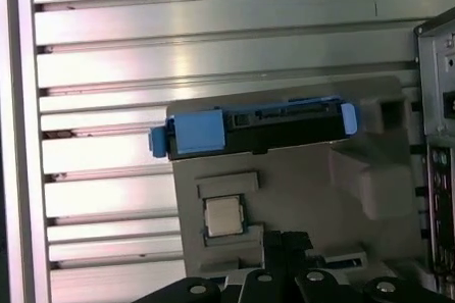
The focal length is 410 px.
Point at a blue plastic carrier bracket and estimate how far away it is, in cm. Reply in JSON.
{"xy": [187, 134], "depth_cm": 21.6}
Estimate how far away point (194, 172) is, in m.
0.365
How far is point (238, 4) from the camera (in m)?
0.382
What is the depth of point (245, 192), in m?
0.364
